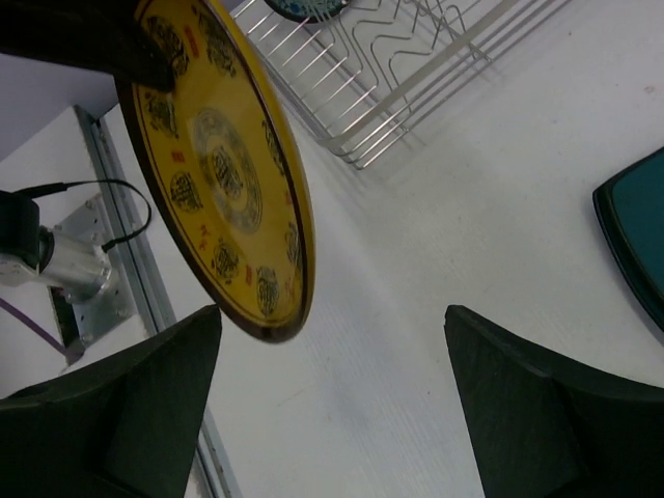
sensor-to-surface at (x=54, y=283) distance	47.9 centimeters
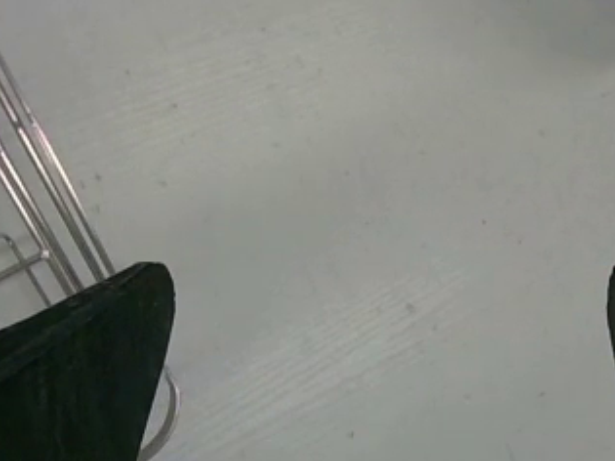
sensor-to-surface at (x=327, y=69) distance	42.8 centimeters
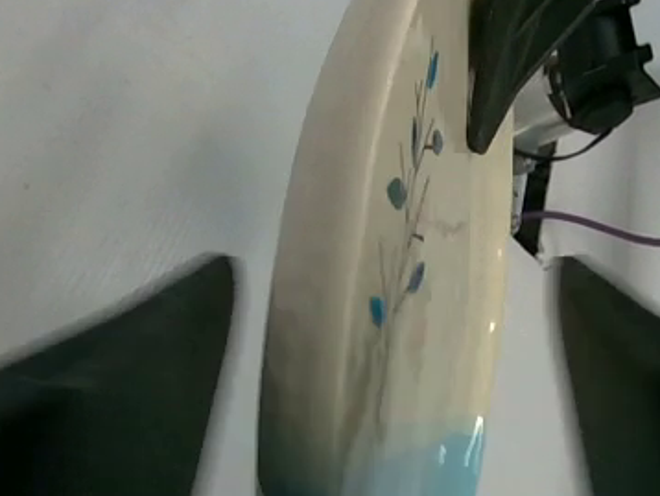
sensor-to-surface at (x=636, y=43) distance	48.1 centimeters
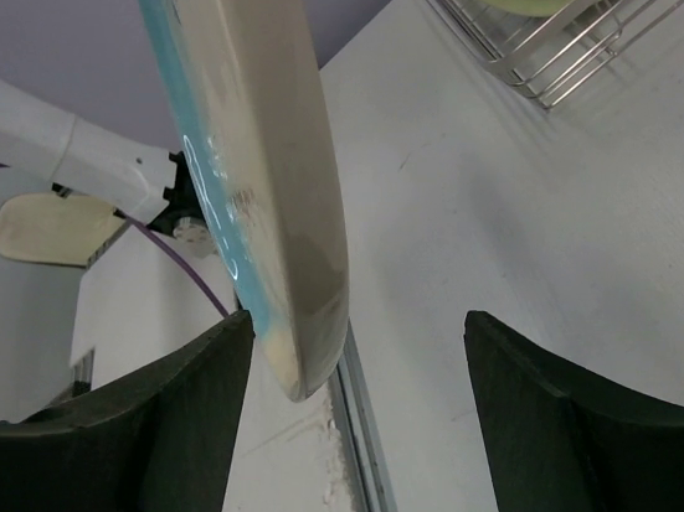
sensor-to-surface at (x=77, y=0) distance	61.8 centimeters
